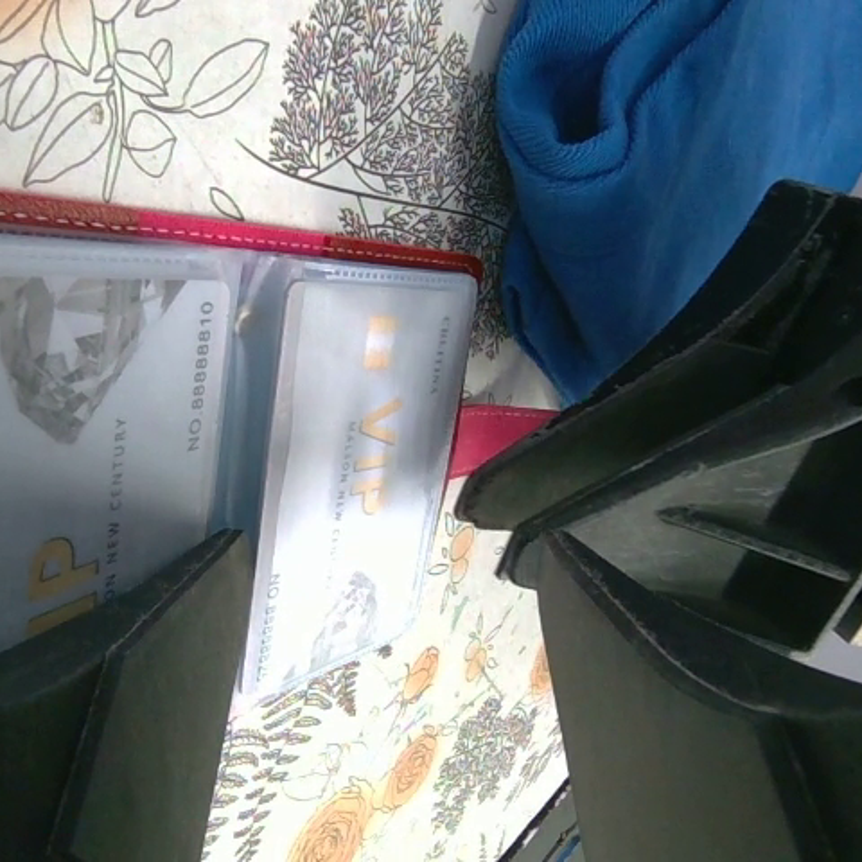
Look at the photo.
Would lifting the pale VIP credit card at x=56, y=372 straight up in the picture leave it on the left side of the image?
Yes
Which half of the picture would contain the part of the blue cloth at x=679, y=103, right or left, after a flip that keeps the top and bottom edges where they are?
Left
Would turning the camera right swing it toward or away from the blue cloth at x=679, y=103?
Toward
